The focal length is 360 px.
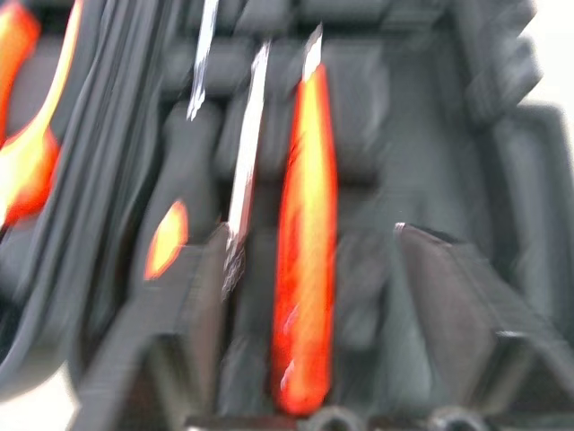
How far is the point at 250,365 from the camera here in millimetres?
100

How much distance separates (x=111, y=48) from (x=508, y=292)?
0.487 ft

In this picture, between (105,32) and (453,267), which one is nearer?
(453,267)

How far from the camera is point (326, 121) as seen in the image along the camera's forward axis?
0.381 ft

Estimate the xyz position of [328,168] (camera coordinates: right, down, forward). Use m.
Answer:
(0.013, -0.015, 0.108)

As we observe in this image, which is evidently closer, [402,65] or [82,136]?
[82,136]

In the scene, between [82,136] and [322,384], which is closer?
[322,384]

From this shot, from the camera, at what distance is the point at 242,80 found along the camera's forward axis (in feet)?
0.414

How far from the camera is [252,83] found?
12.6cm

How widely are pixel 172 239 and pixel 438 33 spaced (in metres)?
0.126

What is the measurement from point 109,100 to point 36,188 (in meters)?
0.038

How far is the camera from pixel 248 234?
11.0 centimetres

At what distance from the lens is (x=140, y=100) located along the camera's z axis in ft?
0.409

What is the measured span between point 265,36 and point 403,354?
0.118 metres

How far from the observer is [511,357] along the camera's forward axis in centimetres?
6.5

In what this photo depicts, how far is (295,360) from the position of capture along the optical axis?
0.299 feet

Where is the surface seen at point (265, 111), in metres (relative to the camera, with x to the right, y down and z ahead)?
(-0.007, -0.037, 0.122)

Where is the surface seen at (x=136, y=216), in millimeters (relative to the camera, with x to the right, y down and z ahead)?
(-47, 0, 112)

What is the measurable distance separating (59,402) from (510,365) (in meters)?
0.130

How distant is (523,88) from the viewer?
0.109 m

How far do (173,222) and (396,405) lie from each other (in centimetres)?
8.0

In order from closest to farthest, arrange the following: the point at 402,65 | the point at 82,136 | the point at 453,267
the point at 453,267 < the point at 82,136 < the point at 402,65

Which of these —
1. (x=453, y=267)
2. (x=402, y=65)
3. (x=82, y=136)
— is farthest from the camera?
(x=402, y=65)
